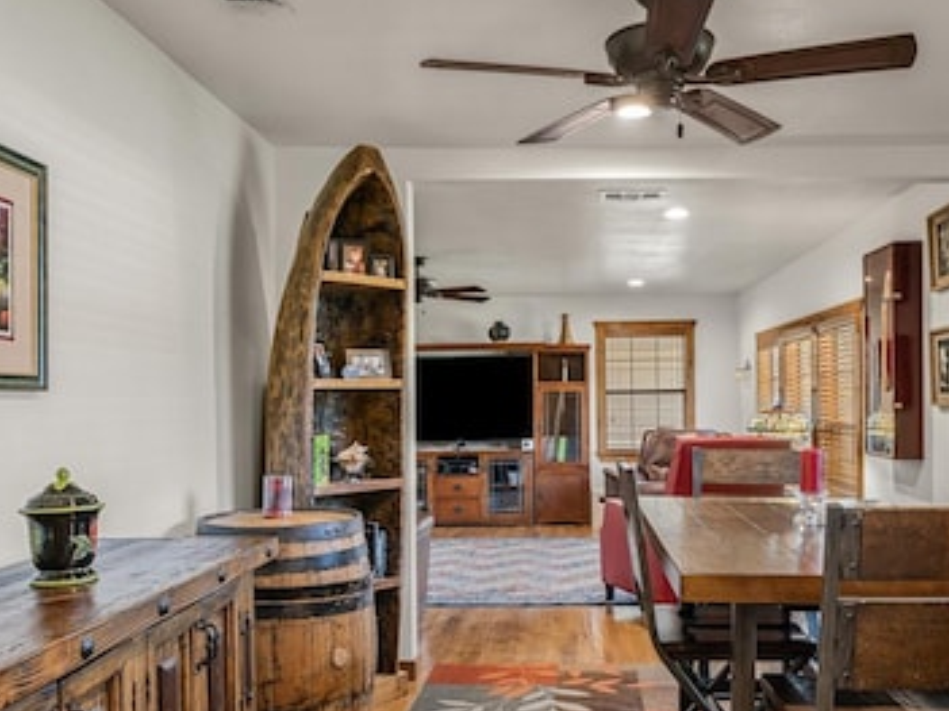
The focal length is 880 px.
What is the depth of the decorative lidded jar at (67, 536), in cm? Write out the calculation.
Endpoints: (62, 467), (62, 589)
Actual size ≈ 24.6 cm
Size in the image = 589 − 467 = 122 px
Distance = focal length × actual size / size in the image = 880 × 24.6 / 122 = 177.4 cm
